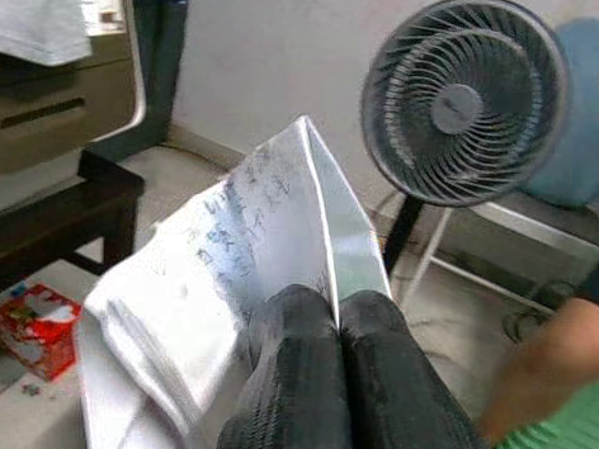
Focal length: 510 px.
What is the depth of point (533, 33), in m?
0.628
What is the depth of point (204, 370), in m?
0.114
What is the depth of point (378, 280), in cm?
12.3
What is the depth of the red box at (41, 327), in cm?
94.8
